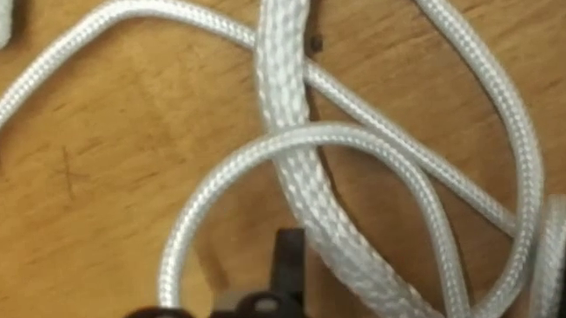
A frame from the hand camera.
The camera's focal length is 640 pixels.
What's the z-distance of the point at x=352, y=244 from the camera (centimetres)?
Close to 18.4 centimetres.
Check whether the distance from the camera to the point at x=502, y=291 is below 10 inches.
Yes.
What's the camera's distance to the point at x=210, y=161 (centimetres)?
19.7 centimetres.
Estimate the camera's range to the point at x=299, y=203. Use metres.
Its depth is about 0.184 metres.
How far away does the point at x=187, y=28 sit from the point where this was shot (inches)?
The point at x=187, y=28 sits about 7.5 inches away.
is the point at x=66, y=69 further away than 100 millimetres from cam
Yes.
